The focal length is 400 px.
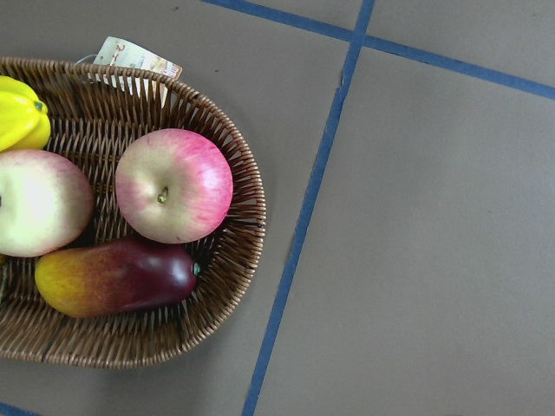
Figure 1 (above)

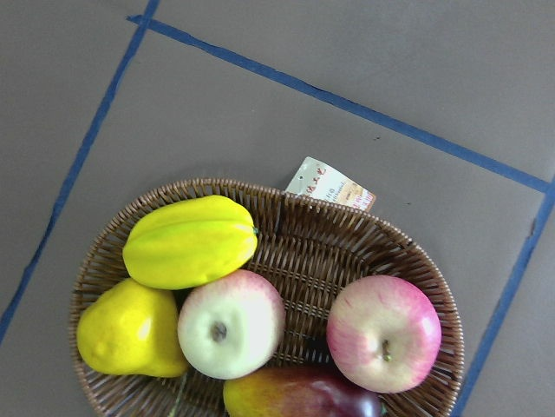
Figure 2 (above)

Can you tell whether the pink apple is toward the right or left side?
right

